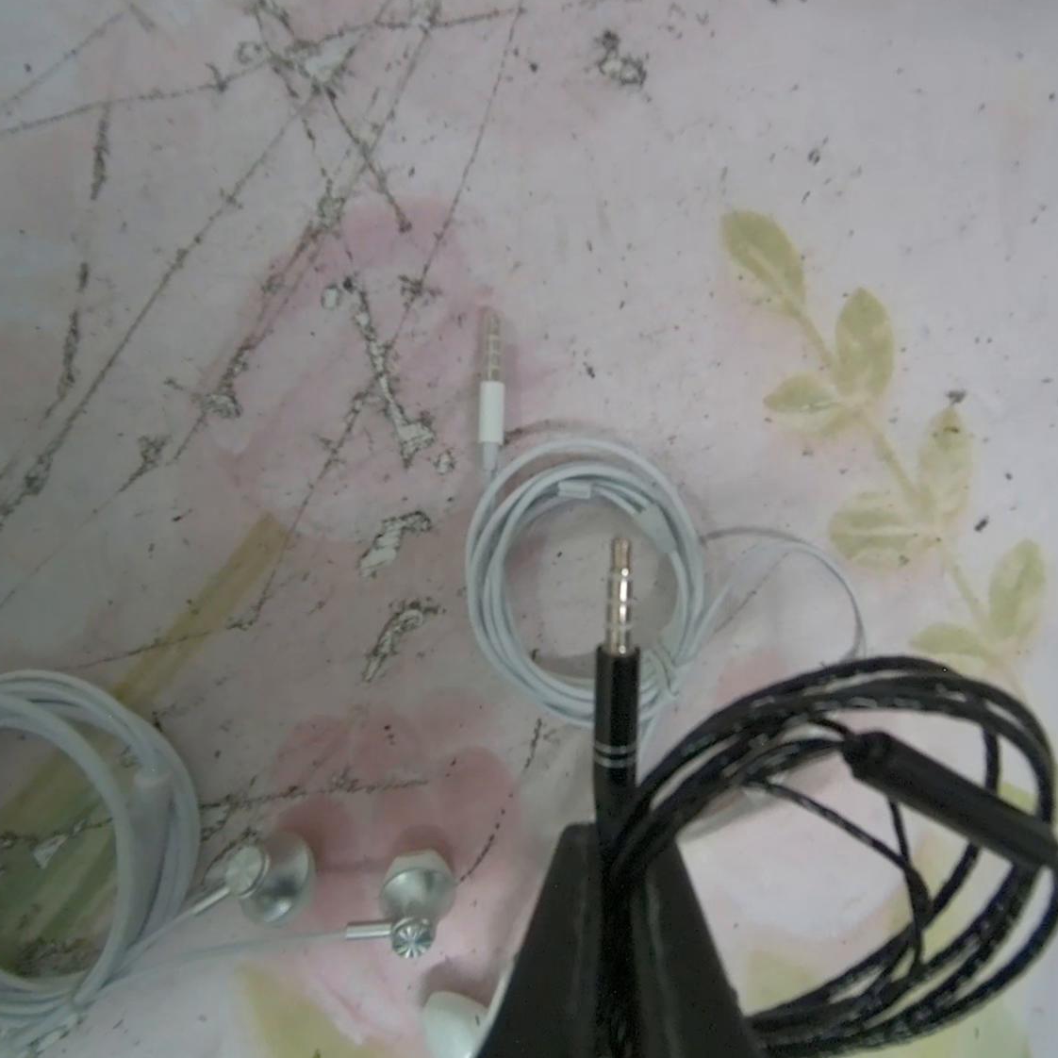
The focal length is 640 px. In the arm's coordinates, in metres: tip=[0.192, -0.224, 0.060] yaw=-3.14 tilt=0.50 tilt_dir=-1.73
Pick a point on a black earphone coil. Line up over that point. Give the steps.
Black earphone coil: at (895, 831)
Going straight down, the gripper lands at: (596, 745)
Error right in the image ≈ 0.070 m
Error up in the image ≈ -0.020 m
Image right, in the arm's axes = (cos(yaw), sin(yaw)) = (cos(-3.14), sin(-3.14)) = (-1.000, -0.002)
Image up, in the arm's axes = (-sin(yaw), cos(yaw)) = (0.002, -1.000)
Move = error right × image right + error up × image up = 0.070 × (-1.000, -0.002) + (-0.020) × (0.002, -1.000) = (-0.070, 0.020) m
New position = tip + move = (0.192, -0.224) + (-0.070, 0.020) = (0.122, -0.204) m
Length of the move = √((-0.070)² + 0.020²) = 0.073 m
Lined up to begin with (within 0.02 m)? 0.073 ≥ 0.02, so no
